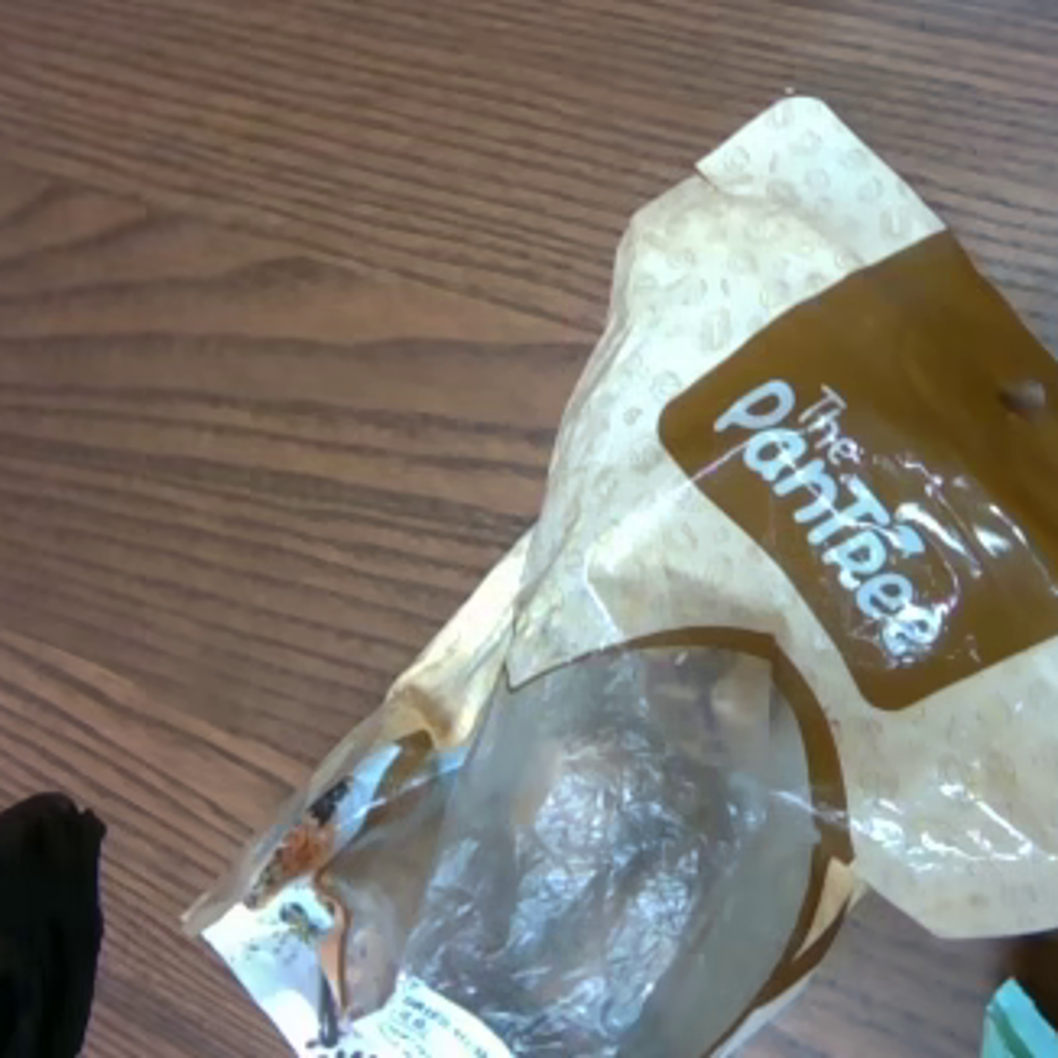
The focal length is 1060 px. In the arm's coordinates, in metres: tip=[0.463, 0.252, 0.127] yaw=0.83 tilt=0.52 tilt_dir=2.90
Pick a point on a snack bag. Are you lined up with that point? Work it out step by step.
Snack bag: pixel (864, 650)
Spot straight below the gripper: (791, 691)
Gap right in the picture ≈ 0.012 m
Gap up in the picture ≈ 0.007 m
Picture right, in the arm's axes = (cos(yaw), sin(yaw)) = (cos(0.83), sin(0.83)) = (0.675, 0.738)
Picture up, in the arm's axes = (-sin(yaw), cos(yaw)) = (-0.738, 0.675)
Move = gap right · picture right + gap up · picture up = 0.012 · (0.675, 0.738) + 0.007 · (-0.738, 0.675) = (0.003, 0.014) m
New position = tip + move = (0.463, 0.252) + (0.003, 0.014) = (0.466, 0.266) m
Distance to move = √(0.003² + 0.014²) = 0.014 m
Lined up (within 0.02 m)? 0.014 < 0.02, so yes
